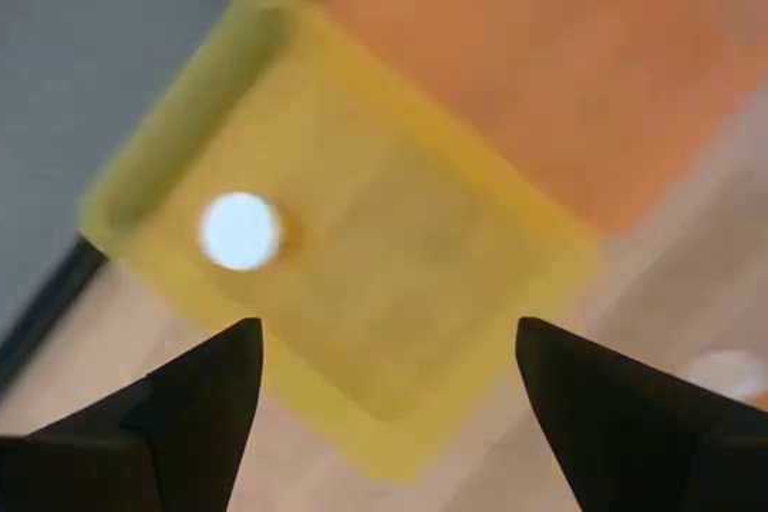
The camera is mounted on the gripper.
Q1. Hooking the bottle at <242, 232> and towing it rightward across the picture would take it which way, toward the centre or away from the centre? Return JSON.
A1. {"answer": "toward the centre"}

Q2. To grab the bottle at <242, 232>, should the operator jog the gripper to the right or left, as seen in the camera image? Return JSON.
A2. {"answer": "left"}

